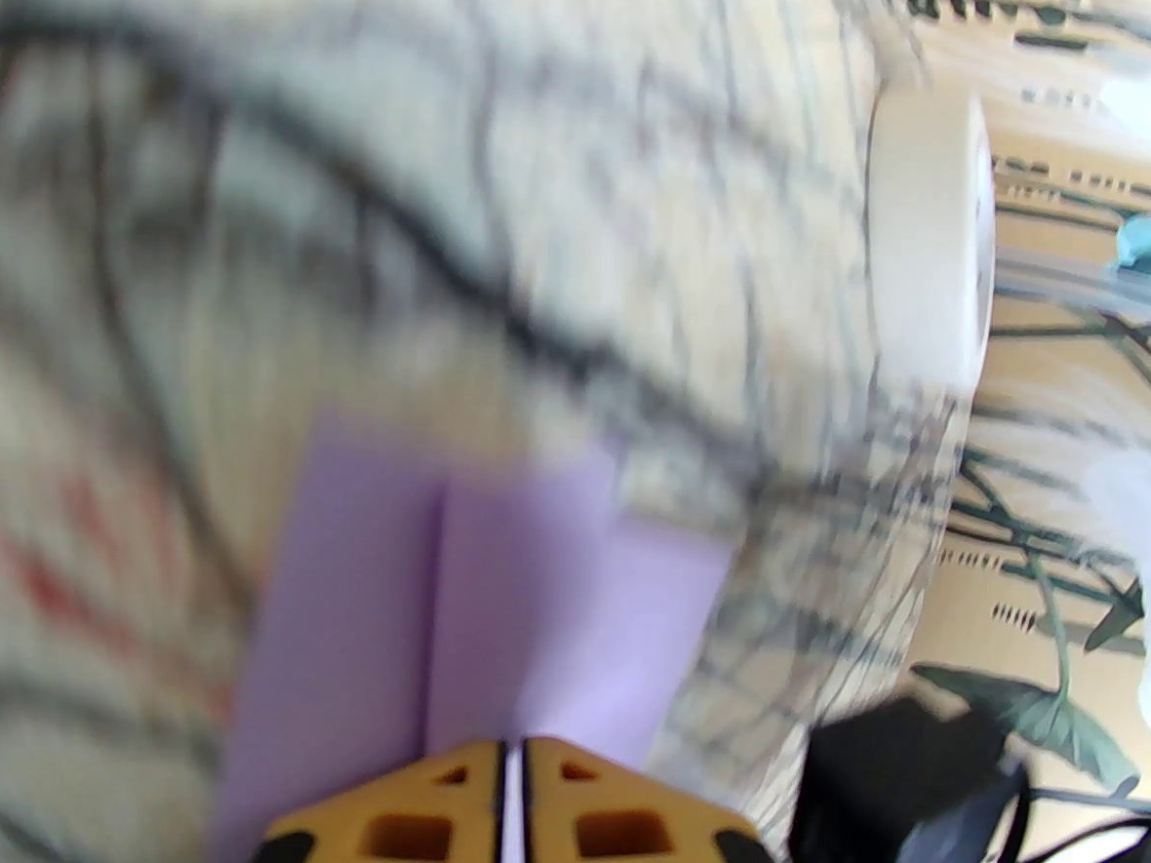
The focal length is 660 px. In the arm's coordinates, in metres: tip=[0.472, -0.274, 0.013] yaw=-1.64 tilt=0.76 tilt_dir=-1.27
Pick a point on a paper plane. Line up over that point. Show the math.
Paper plane: at (496, 583)
Where the gripper would land: (476, 736)
Offset right in the picture ≈ -0.002 m
Offset up in the picture ≈ 0.030 m
Picture right, in the arm's axes = (cos(yaw), sin(yaw)) = (cos(-1.64), sin(-1.64)) = (-0.069, -0.998)
Picture up, in the arm's axes = (-sin(yaw), cos(yaw)) = (0.998, -0.069)
Move = offset right * picture right + offset up * picture up = -0.002 * (-0.069, -0.998) + 0.030 * (0.998, -0.069) = (0.030, 0.000) m
Goal = tip + move = (0.472, -0.274) + (0.030, 0.000) = (0.502, -0.274) m
Distance to move = sqrt(0.030^2 + 0.000^2) = 0.030 m
Lined up before moving (within 0.02 m)? 0.030 >= 0.02, so no
